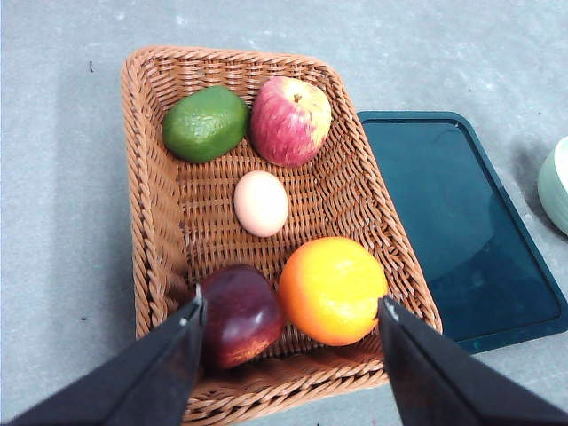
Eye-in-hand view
Any idea how wide the red-yellow apple is? Round it. Spell it out.
seven centimetres
Could you tell me the width of the pale egg? Round it. Spell it out.
four centimetres
Please work out how wide the green avocado-like fruit at pixel (x=205, y=122) is. Round it. Spell it out.
five centimetres
Depth comparison between the pale egg and the shallow brown woven wicker basket: which is farther?
the pale egg
i need the depth for the dark red plum-like fruit at pixel (x=238, y=315)
Round it. Spell it out.
twenty-four centimetres
What's the depth to the green avocado-like fruit at pixel (x=205, y=122)? Round it. Spell it out.
thirty-two centimetres
